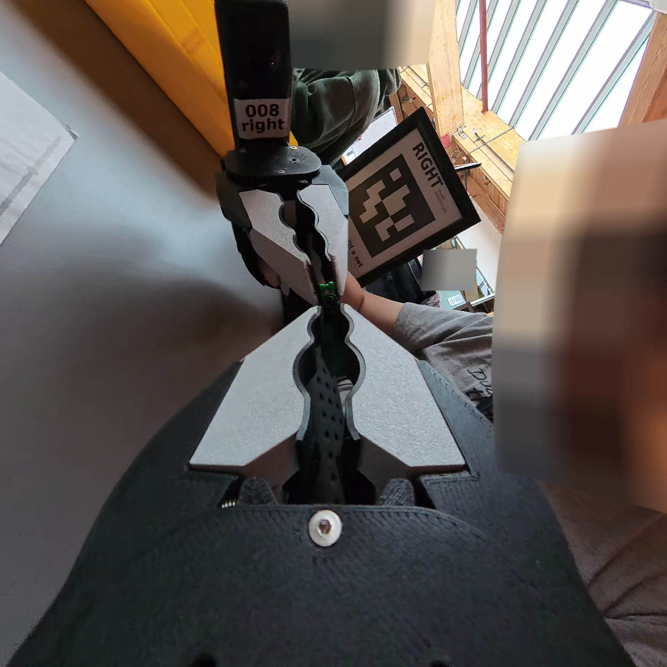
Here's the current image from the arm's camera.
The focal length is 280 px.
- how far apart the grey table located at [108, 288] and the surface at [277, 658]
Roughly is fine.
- 8 inches
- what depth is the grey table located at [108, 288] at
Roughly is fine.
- 7 inches
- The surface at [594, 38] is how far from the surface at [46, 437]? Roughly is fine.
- 278 inches
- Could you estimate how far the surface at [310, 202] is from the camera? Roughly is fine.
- 8 inches
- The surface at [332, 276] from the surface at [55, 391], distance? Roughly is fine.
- 6 inches
